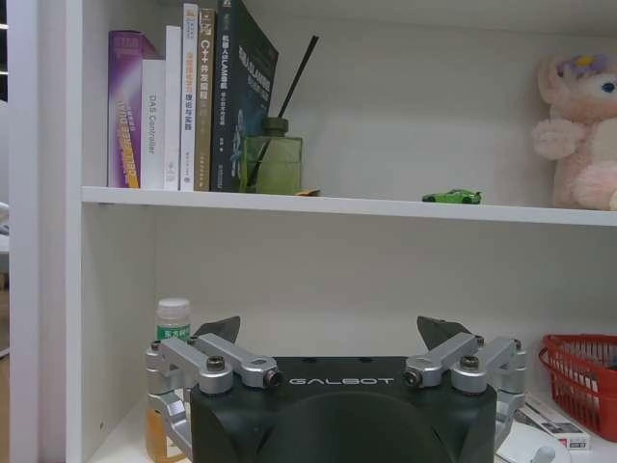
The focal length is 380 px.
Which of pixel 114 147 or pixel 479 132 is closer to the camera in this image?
pixel 114 147

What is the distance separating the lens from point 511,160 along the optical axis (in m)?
0.697

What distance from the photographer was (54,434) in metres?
0.717

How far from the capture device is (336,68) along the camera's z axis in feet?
2.204

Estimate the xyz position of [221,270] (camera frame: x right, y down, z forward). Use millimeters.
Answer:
(-161, 61, 692)

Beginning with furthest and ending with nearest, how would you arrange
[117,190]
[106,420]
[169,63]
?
[106,420]
[169,63]
[117,190]

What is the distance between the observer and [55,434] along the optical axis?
2.352 ft

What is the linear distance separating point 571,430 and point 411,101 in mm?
580

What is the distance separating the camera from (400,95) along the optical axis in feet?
2.232

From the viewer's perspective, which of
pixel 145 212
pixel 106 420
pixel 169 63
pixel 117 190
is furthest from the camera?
pixel 145 212

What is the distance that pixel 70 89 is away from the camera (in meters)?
0.423

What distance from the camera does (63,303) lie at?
2.290 feet

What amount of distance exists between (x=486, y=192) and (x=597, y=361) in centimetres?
37.9

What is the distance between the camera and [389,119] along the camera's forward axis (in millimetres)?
683

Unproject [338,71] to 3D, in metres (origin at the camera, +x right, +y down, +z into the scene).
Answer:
(0.052, -0.293, 0.672)

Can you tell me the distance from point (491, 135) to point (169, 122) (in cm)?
55.4

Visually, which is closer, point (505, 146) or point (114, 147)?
point (114, 147)

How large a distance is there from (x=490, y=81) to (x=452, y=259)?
0.332 m

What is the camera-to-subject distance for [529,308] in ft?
2.363

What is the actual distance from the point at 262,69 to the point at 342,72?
5.93 inches

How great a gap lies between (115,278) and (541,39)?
82.0cm

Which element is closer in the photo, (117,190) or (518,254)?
(117,190)

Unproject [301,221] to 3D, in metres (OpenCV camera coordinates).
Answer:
(-0.015, -0.028, 0.691)
